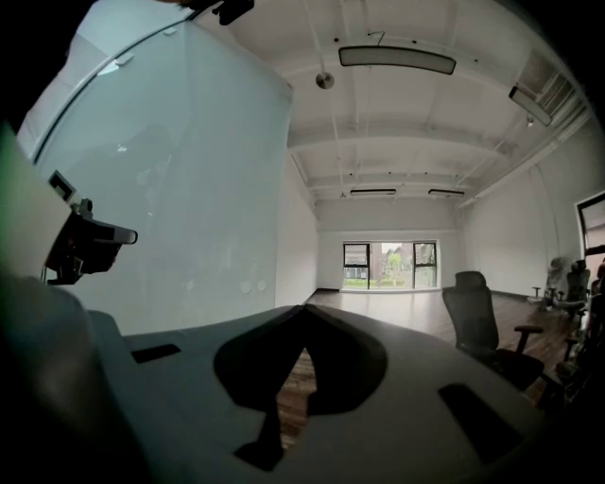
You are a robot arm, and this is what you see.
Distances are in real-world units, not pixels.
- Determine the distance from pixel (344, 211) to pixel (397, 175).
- around 6.7 ft
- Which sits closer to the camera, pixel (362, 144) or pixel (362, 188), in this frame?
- pixel (362, 144)
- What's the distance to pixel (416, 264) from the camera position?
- around 13.1 ft
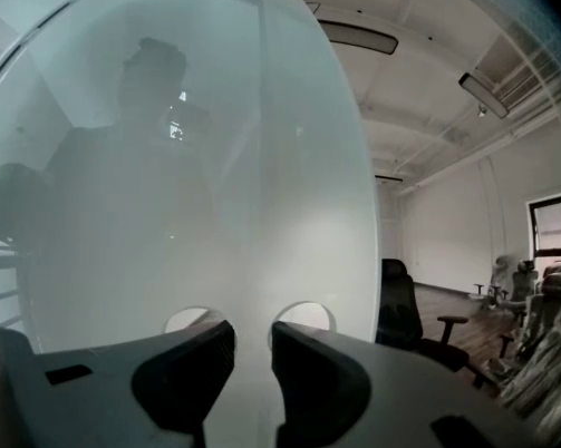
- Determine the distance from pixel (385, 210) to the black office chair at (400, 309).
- around 13.7 ft
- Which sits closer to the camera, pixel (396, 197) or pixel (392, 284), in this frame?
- pixel (392, 284)
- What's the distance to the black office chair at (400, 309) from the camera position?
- around 4.0 ft
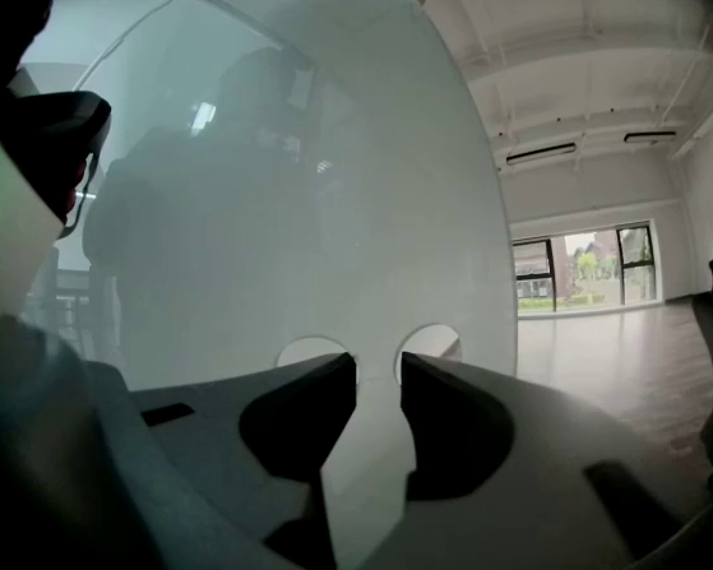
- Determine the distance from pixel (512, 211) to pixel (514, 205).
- around 0.4 ft
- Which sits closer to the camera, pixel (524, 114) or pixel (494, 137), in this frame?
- pixel (524, 114)
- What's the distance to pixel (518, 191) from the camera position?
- around 9.8 ft
